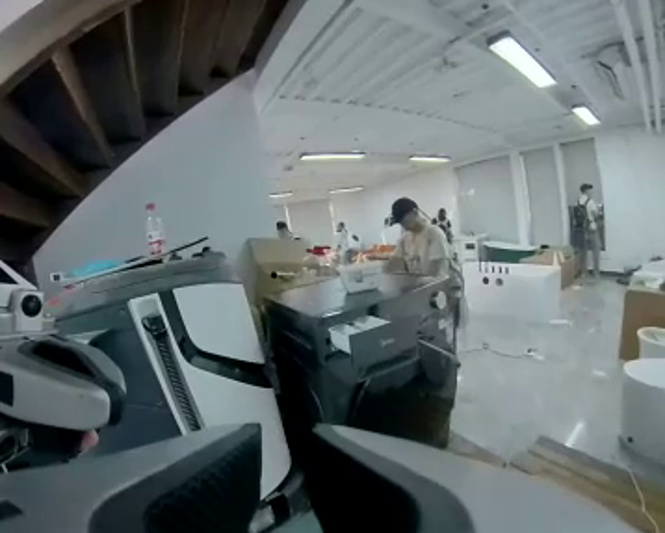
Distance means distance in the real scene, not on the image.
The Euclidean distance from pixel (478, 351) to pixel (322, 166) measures 3.81 metres.
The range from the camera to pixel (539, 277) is 2.97 metres.
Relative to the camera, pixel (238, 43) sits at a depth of 1.45 metres.
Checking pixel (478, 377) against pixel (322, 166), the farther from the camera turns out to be pixel (322, 166).
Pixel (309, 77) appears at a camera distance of 2.50 metres.
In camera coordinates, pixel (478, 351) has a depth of 2.66 metres.
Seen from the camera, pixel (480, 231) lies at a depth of 5.20 metres.
